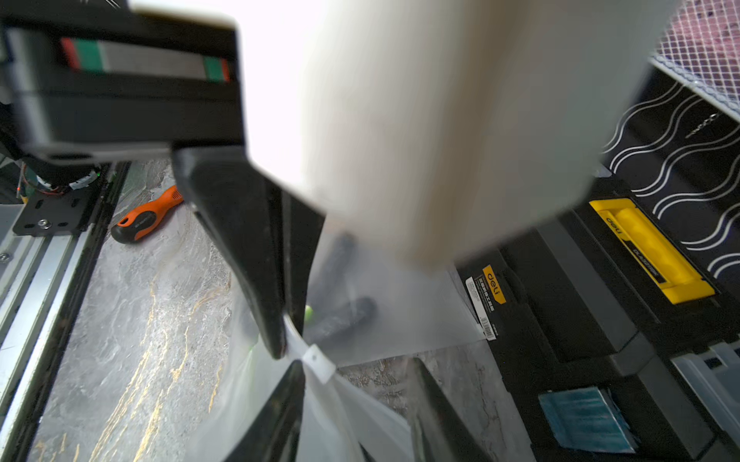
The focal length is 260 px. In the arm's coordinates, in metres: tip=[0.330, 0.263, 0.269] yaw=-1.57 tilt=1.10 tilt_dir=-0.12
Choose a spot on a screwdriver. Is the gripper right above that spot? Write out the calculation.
Screwdriver: pixel (140, 222)
Spot straight below the gripper: (308, 408)
Gap right in the image ≈ -0.254 m
Gap up in the image ≈ 0.193 m
Image right, in the arm's axes = (cos(yaw), sin(yaw)) = (cos(-1.57), sin(-1.57)) = (0.001, -1.000)
Image up, in the arm's axes = (-sin(yaw), cos(yaw)) = (1.000, 0.001)
Move = gap right · image right + gap up · image up = -0.254 · (0.001, -1.000) + 0.193 · (1.000, 0.001) = (0.193, 0.254) m
Target = tip + move = (0.330, 0.263) + (0.193, 0.254) = (0.523, 0.517) m
Distance to move = √(0.193² + 0.254²) = 0.319 m
Lined up (within 0.02 m)? 0.319 ≥ 0.02, so no
